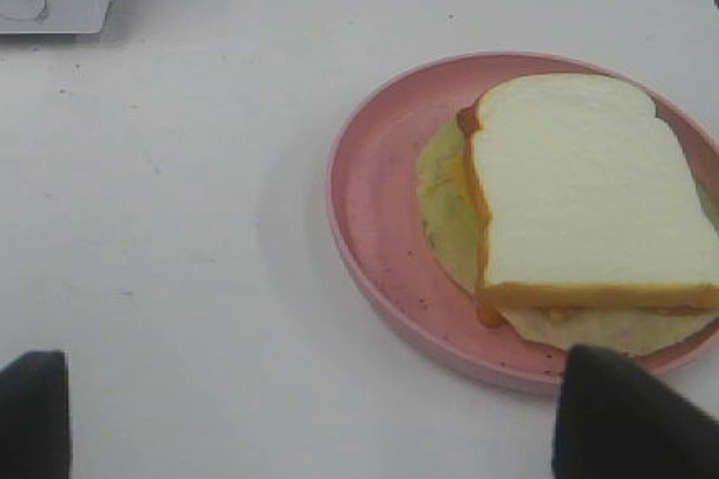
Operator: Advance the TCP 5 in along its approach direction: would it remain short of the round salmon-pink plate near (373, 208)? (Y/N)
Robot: Y
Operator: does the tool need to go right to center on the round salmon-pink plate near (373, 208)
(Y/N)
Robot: Y
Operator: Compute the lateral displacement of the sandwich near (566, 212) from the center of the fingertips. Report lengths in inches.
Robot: It's 5 in to the right.
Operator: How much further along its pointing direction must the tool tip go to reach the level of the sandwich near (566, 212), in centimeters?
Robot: 24 cm in the pointing direction.
